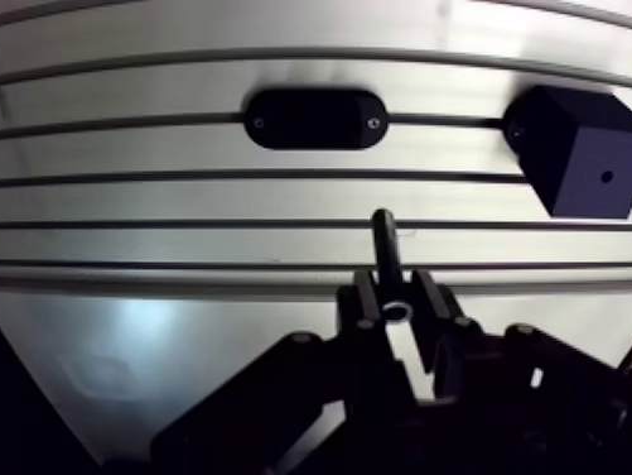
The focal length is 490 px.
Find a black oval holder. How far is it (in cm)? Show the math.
Location: (317, 119)
Opposite edges: (242, 118), (389, 118)
Size in the image = 389 - 242 = 147 px
True size ≈ 10.5 cm
Depth = focal length · true size / size in the image = 490 · 10.5 / 147 = 35.0 cm
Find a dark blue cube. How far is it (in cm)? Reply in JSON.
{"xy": [588, 152], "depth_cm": 28.0}
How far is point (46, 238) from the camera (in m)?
0.425
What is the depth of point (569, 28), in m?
0.290
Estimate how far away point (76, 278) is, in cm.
45.9
